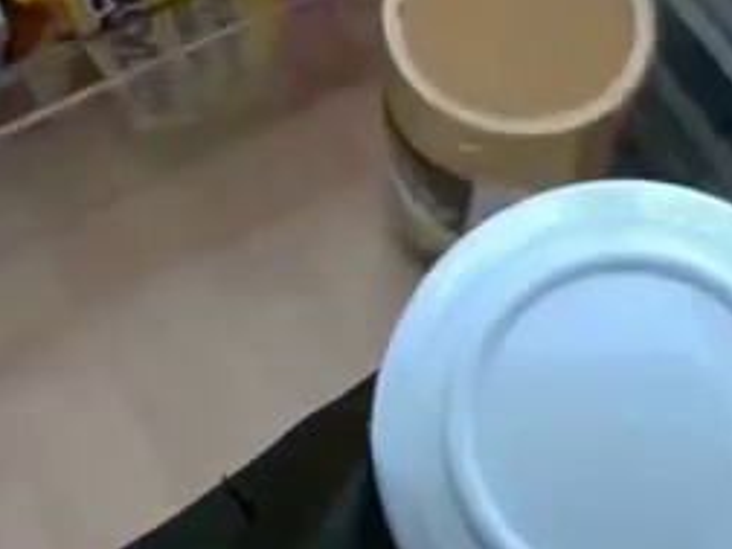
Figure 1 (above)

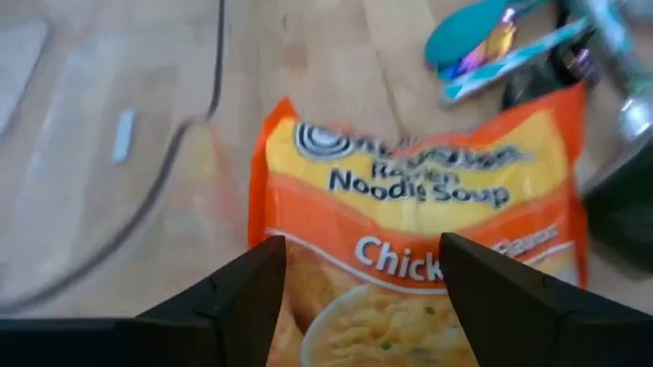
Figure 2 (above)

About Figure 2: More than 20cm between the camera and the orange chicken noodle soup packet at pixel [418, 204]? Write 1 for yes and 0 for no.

0

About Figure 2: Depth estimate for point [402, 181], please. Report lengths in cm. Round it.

12cm

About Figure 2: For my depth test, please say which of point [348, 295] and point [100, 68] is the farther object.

Point [100, 68]

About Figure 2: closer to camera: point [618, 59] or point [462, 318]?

Point [462, 318]

